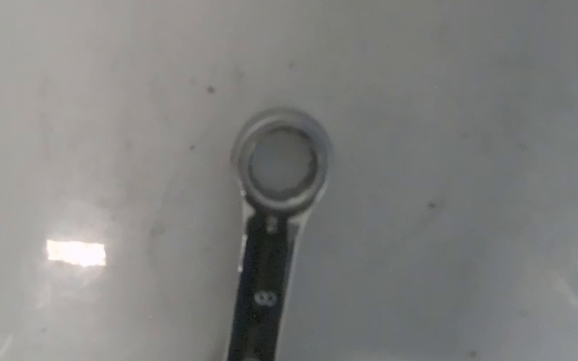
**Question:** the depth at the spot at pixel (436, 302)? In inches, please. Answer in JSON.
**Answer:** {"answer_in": 3.6}

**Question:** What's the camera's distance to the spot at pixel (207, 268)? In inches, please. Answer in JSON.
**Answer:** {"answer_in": 3.2}

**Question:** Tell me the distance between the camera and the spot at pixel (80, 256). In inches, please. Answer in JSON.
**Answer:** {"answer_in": 3.1}

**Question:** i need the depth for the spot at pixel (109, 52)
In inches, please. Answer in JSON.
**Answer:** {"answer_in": 2.6}

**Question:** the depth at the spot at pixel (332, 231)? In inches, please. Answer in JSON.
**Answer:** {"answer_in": 3.2}

